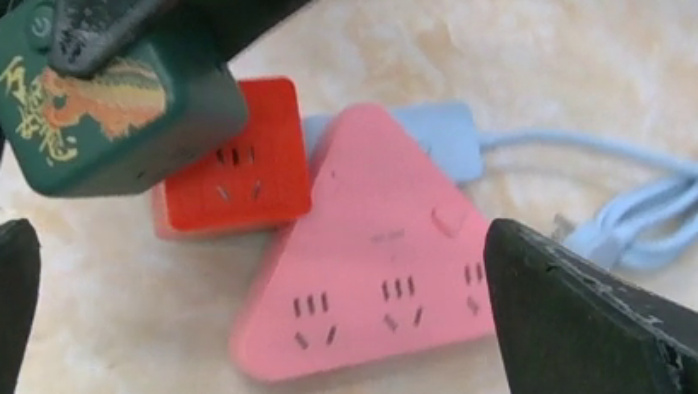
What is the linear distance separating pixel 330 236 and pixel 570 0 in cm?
28.9

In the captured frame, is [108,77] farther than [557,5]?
No

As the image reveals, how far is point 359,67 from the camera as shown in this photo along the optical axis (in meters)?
0.443

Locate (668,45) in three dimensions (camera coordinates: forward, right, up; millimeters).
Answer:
(521, 219, 105)

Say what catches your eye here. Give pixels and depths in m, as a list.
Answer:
- pink triangular power strip [374, 273]: 0.337 m

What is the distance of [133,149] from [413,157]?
17.5 cm

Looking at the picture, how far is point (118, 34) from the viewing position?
0.191 meters

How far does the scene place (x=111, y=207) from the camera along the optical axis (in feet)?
1.185

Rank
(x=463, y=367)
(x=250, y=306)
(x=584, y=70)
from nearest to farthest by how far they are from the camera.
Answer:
(x=250, y=306)
(x=463, y=367)
(x=584, y=70)

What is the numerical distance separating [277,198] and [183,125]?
9.6 centimetres

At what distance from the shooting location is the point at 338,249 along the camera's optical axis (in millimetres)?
333

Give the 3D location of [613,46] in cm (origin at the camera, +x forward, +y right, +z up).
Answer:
(50.6, 17.7, 10.2)

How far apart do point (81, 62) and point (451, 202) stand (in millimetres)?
203

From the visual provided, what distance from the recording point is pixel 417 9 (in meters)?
0.476

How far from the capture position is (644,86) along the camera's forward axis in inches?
19.53

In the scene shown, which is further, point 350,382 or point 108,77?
point 350,382

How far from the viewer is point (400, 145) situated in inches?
13.81

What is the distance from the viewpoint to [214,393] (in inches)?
13.19
